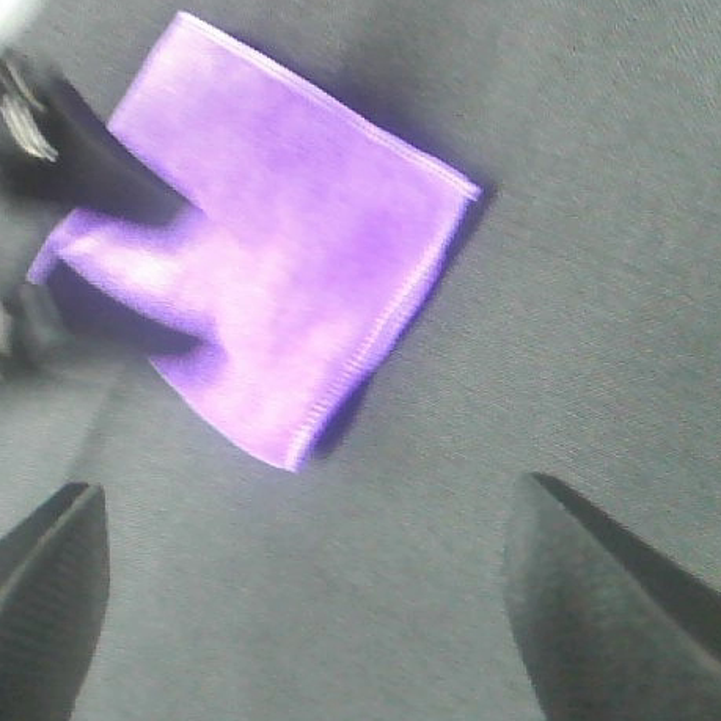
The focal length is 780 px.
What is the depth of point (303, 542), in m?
0.366
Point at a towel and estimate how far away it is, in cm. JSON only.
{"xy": [272, 266], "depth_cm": 36.9}
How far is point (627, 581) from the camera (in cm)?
8.6
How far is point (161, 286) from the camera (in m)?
0.383
